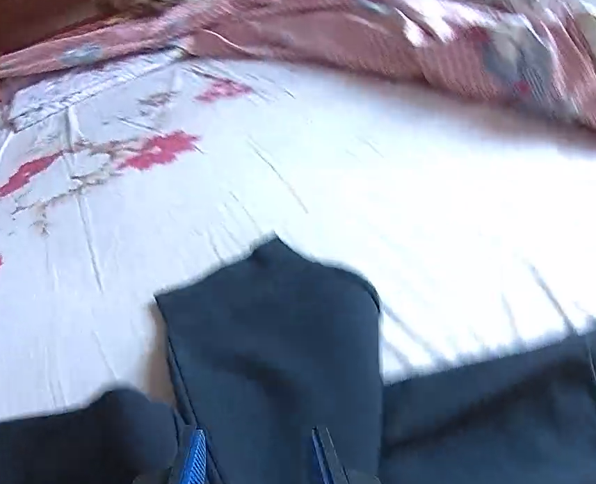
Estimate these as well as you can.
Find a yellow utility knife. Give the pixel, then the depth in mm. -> Can't see any yellow utility knife.
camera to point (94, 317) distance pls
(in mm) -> 324
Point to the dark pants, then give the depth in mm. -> (277, 355), 268 mm
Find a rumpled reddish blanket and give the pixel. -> (326, 21)
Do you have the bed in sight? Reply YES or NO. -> YES.
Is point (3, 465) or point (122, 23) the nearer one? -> point (3, 465)
